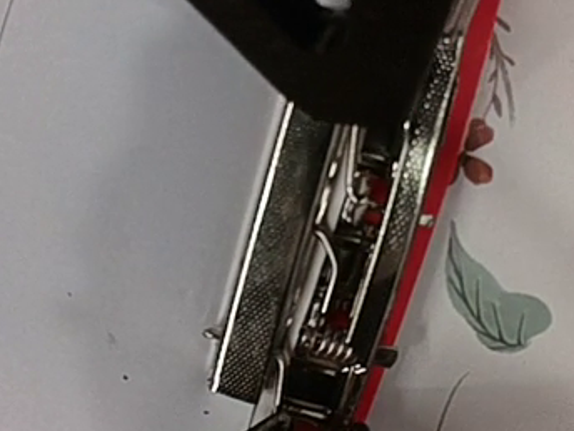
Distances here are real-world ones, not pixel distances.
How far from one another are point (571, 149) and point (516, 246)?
0.80 inches

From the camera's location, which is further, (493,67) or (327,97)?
(493,67)

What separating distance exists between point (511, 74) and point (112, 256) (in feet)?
0.259

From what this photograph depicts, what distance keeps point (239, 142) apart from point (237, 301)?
0.087 ft

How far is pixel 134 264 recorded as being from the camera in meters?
0.102

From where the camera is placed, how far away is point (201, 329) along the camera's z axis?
103 millimetres

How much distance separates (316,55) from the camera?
2.44 inches

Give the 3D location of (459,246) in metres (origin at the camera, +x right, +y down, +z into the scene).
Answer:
(0.030, 0.006, 0.098)

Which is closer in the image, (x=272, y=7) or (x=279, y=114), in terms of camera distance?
(x=272, y=7)

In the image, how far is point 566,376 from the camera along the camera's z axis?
0.329 ft

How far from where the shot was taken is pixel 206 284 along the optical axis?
3.97 inches

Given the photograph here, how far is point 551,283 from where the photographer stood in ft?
0.320

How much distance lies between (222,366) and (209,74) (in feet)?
0.163

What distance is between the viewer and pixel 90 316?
104 mm

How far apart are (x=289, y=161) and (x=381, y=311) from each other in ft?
0.093

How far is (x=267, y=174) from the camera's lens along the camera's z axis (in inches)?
3.56

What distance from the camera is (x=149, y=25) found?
0.094 meters

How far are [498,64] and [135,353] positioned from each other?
85mm

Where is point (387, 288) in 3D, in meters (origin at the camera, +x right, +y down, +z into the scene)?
(0.016, 0.012, 0.090)

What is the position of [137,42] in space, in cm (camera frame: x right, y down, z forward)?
(-2.7, -3.0, 9.6)

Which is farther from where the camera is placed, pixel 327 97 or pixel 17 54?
pixel 17 54
